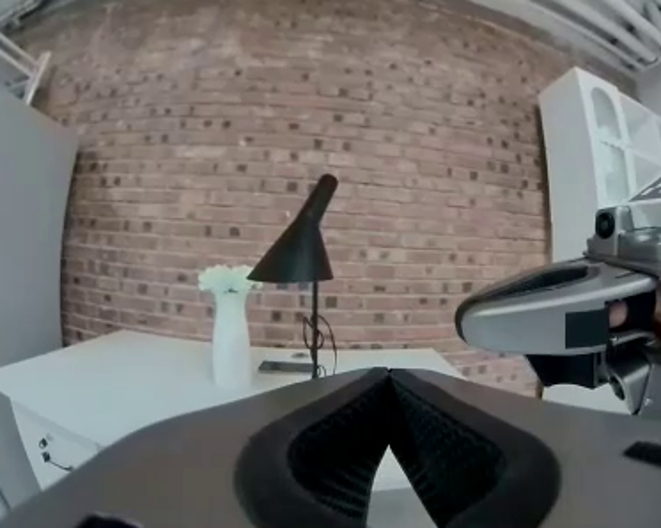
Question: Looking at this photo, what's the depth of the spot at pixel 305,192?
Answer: About 98.0 cm from the camera.

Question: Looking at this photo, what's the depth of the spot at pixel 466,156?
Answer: About 99.1 cm from the camera.

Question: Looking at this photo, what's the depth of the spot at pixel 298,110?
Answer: About 97.5 cm from the camera.

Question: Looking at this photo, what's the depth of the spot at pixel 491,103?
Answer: About 99.2 cm from the camera.

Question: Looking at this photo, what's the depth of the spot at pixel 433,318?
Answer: About 99.7 cm from the camera.

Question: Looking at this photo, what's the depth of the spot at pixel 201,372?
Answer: About 72.5 cm from the camera.

